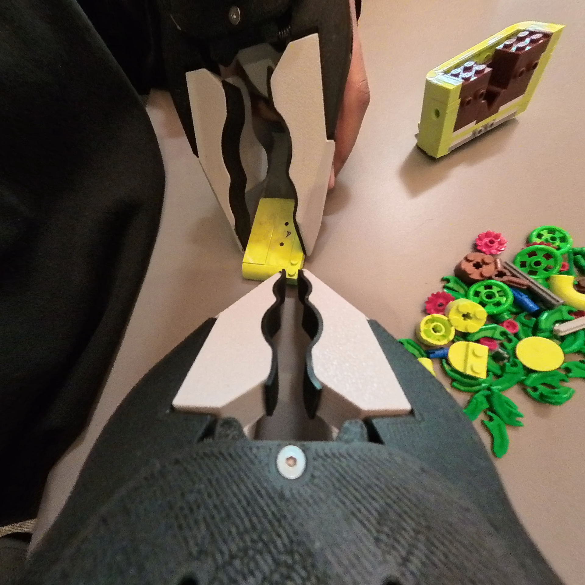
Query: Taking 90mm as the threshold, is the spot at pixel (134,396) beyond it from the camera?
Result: no
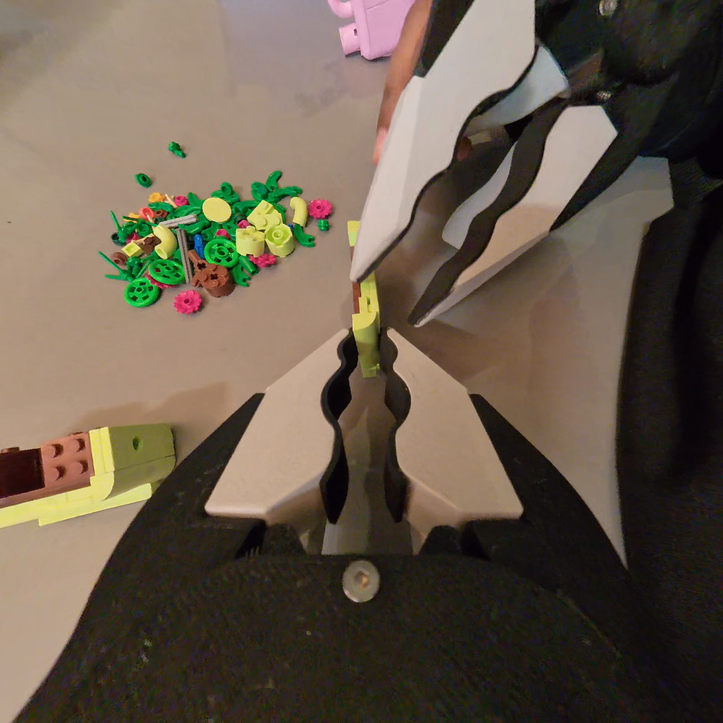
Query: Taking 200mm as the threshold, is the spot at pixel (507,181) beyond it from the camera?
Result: no
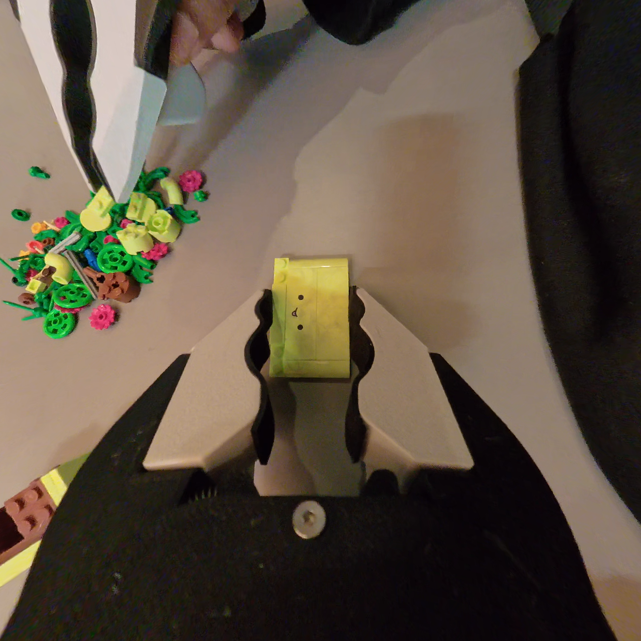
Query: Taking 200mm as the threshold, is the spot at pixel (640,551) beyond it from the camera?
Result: no
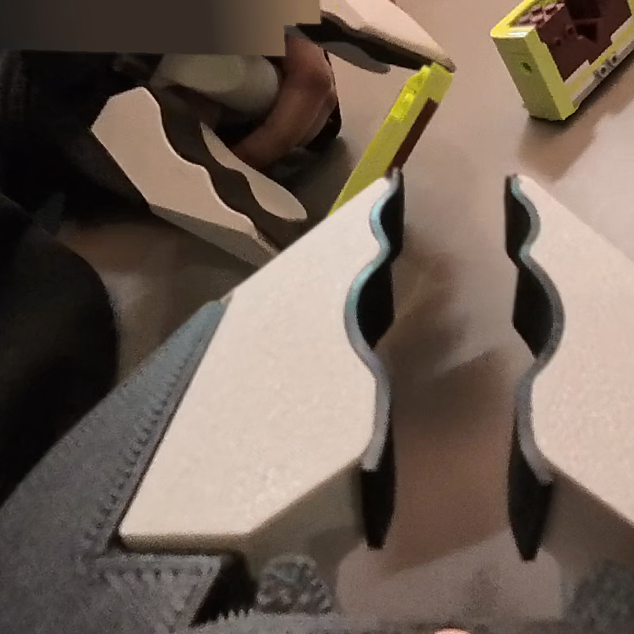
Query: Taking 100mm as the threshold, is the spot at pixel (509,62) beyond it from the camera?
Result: yes
